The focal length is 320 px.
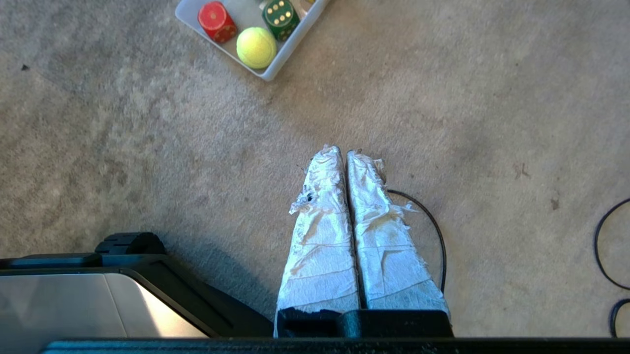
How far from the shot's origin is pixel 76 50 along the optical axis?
1.899 feet

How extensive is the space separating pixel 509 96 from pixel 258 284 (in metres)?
0.565

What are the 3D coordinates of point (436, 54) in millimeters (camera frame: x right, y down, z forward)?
(220, -223, 552)

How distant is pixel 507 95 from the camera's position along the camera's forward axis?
55.0cm

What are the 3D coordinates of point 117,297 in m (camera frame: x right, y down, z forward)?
(-0.206, 0.124, 0.331)

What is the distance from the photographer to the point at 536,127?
1.809 ft

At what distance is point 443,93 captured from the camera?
55.3cm

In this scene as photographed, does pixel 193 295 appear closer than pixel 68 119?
Yes

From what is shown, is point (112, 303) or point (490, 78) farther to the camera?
point (490, 78)

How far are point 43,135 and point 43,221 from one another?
0.533 ft

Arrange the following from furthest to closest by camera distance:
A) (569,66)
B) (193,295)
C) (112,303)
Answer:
1. (569,66)
2. (193,295)
3. (112,303)

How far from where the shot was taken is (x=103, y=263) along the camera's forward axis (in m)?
0.382

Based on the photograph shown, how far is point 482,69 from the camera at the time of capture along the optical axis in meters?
0.550

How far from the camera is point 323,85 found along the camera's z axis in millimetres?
563

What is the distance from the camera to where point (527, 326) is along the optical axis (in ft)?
1.868

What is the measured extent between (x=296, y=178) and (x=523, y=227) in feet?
1.377

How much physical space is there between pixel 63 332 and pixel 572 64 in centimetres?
84.3

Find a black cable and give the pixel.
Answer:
(433, 221)
